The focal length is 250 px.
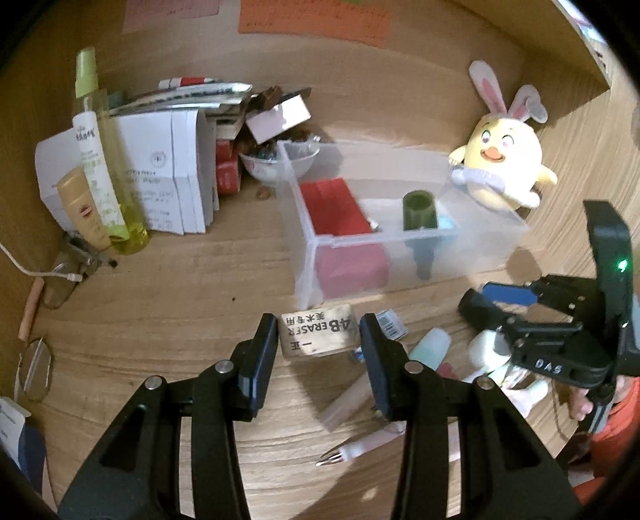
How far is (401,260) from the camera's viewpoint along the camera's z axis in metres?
0.18

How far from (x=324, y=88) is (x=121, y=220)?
12.31 inches

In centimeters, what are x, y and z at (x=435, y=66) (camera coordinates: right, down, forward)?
(18.9, -31.5, 27.8)

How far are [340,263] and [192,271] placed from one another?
141 mm

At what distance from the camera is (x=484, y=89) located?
0.935ft

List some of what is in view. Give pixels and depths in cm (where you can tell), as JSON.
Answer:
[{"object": "pen", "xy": [360, 448], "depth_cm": 11.6}, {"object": "bowl", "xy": [276, 164]}, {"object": "clear plastic bin", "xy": [472, 236]}, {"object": "yellow plush chick", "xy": [500, 172], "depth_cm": 29.6}]

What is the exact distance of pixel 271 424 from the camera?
13.1cm

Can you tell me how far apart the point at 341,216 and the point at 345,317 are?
12.9cm

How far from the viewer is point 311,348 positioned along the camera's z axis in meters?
0.11

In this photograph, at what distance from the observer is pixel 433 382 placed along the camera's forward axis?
0.211 feet

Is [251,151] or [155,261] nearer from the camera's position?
[155,261]

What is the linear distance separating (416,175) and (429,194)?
8.3 centimetres

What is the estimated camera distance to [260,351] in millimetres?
84

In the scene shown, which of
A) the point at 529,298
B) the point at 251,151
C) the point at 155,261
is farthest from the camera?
the point at 251,151

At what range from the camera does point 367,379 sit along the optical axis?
5.85 inches

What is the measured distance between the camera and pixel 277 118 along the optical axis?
252 millimetres

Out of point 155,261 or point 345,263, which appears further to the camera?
point 155,261

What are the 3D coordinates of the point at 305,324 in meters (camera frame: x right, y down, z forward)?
(-0.007, 0.031, 0.115)
